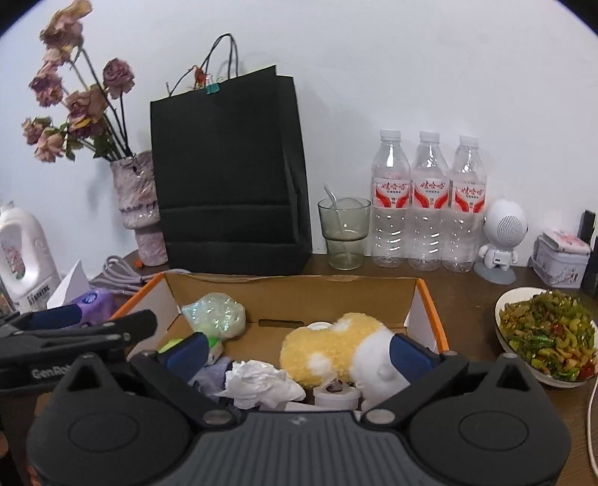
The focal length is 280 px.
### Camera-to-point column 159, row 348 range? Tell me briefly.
About 31.9 cm from the camera.

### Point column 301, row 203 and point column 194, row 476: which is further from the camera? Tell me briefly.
Point column 301, row 203 is deeper.

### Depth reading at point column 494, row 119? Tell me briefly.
Depth: 32.6 cm.

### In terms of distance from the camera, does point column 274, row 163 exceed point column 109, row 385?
yes

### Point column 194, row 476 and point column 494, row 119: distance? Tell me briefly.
53.1 cm or so.

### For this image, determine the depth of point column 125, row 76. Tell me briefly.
Close to 30.2 cm.

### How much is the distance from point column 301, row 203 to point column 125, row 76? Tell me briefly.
Straight line: 38.3 cm.

